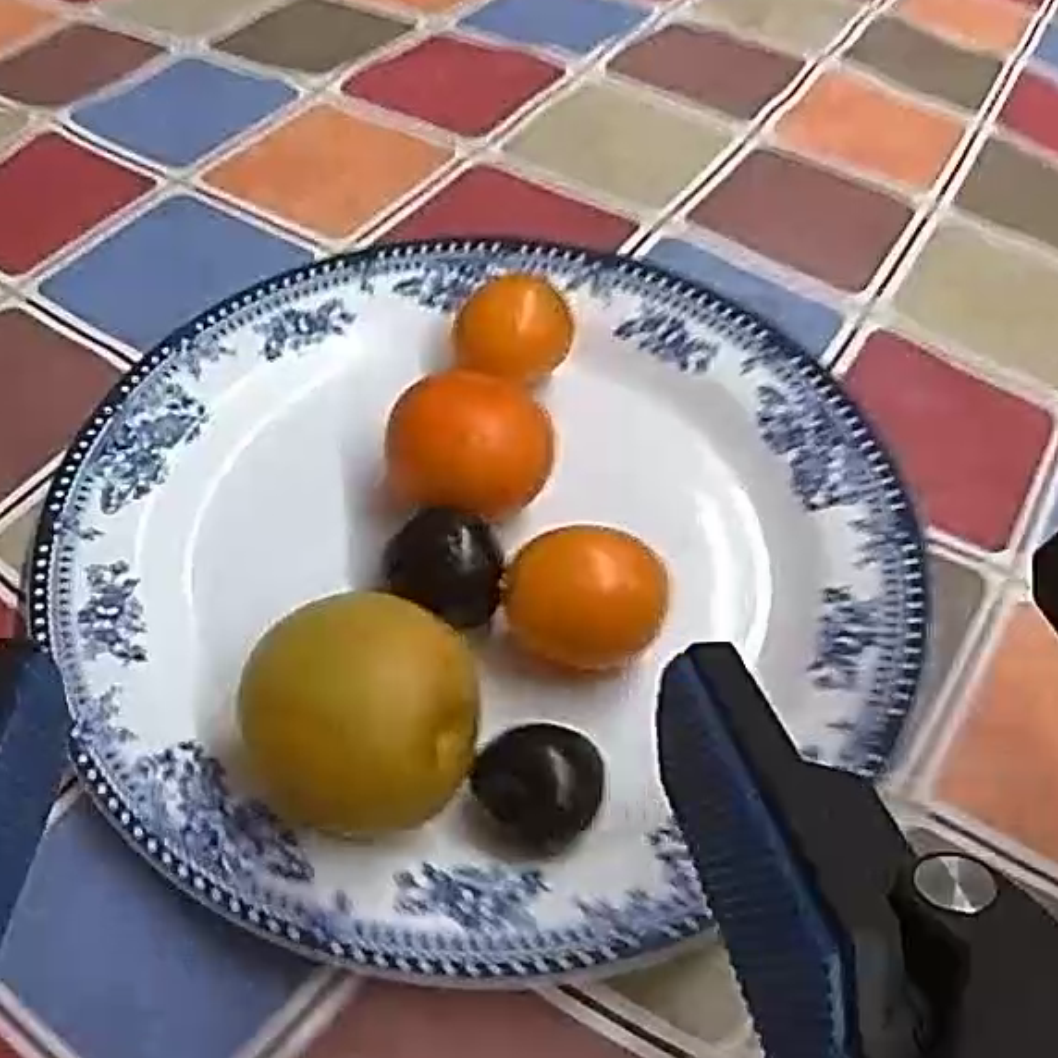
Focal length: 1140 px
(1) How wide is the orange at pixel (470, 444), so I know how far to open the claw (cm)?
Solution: The orange at pixel (470, 444): about 4.0 cm.
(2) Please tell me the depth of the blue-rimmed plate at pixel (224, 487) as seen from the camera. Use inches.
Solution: About 11.5 in from the camera.
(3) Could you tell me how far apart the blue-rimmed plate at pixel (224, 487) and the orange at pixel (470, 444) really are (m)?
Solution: ~0.069 m
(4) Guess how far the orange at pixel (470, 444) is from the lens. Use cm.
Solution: It's about 26.2 cm away.
